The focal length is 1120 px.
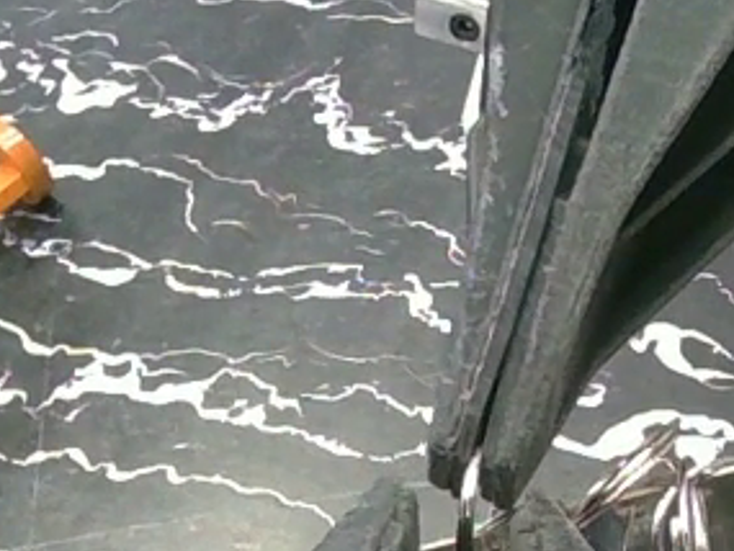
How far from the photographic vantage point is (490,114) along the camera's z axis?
0.143 metres

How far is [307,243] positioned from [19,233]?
138 millimetres

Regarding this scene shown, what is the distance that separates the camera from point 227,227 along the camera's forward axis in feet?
1.640

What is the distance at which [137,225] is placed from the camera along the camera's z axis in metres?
0.513

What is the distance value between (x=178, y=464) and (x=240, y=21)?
27.6 cm

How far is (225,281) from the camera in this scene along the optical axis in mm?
479

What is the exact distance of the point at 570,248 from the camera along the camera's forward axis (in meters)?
0.139

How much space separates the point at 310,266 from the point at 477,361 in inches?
13.15

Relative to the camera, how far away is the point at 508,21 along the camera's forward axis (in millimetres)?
142

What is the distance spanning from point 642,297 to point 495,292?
0.035 metres

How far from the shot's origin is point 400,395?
0.420 metres

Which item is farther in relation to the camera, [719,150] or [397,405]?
[397,405]

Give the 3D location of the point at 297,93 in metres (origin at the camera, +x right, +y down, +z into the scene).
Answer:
(-0.032, -0.087, 0.554)

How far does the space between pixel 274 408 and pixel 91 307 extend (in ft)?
0.342

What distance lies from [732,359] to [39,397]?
0.271 meters

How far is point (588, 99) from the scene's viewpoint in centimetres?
14.2

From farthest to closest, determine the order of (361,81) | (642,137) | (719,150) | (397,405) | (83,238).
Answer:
(361,81) > (83,238) > (397,405) > (719,150) > (642,137)

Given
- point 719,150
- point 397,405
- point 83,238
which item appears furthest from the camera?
point 83,238

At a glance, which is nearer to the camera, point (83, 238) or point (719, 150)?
point (719, 150)

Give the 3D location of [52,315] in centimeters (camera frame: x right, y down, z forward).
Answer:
(-13.1, 1.8, 48.4)

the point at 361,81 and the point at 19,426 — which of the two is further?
the point at 361,81

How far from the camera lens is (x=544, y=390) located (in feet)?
0.460

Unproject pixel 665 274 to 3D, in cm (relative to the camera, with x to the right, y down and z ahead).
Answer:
(4.7, 0.0, 17.0)
